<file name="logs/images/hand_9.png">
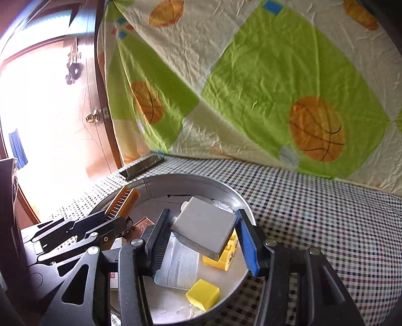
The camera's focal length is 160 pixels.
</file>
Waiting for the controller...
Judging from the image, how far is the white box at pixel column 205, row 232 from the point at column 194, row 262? 4.1 inches
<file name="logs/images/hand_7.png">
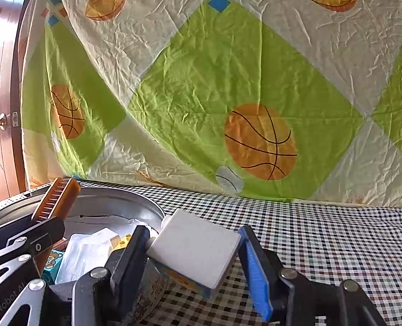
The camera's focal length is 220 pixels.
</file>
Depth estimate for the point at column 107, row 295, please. 2.5 inches
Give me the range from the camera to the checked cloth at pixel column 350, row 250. 10.6 inches
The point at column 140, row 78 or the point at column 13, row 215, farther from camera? The point at column 140, row 78
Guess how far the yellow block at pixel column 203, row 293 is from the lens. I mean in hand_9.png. 5.0 inches
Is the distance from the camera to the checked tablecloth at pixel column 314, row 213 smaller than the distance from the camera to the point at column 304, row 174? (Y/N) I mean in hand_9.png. Y
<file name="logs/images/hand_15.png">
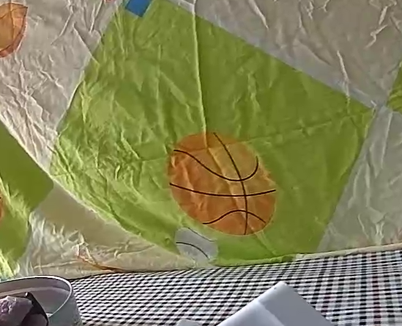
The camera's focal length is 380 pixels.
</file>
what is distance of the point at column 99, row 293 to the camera 21.6 inches
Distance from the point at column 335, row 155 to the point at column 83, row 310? 16.2 inches
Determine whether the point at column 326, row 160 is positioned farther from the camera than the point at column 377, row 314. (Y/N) Y
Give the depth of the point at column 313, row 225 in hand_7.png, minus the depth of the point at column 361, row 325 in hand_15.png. 2.3 inches
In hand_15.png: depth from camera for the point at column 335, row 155 19.5 inches
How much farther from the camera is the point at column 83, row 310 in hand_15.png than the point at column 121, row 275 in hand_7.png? 16.1 inches
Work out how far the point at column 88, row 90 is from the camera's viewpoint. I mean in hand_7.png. 19.9 inches
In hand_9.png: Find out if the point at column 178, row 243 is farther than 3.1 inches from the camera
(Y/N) Y
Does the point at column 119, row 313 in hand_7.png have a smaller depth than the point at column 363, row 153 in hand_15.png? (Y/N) Y
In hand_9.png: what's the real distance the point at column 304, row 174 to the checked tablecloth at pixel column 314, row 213 5.9 inches
